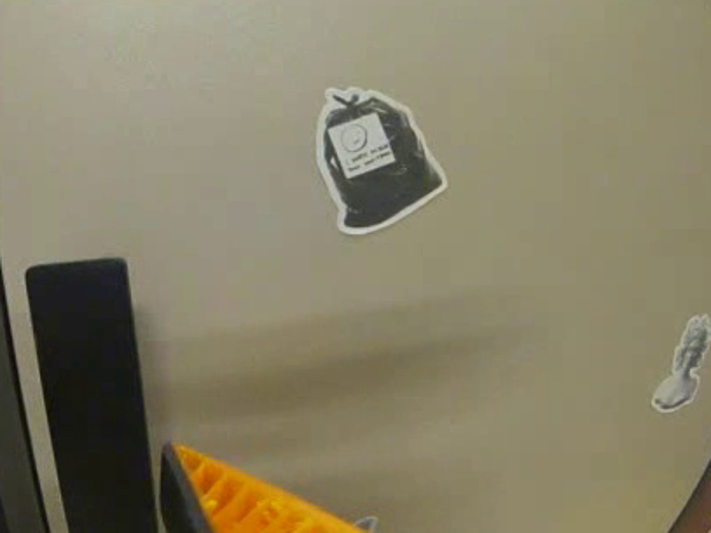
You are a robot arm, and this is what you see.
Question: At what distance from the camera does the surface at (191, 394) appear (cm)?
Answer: 18.4

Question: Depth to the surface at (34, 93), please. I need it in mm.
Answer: 161

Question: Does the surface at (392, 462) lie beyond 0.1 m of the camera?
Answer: yes

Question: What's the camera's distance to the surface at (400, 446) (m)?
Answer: 0.204

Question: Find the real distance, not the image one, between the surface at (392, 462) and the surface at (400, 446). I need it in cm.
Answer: 0.8

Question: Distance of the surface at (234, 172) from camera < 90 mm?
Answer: no

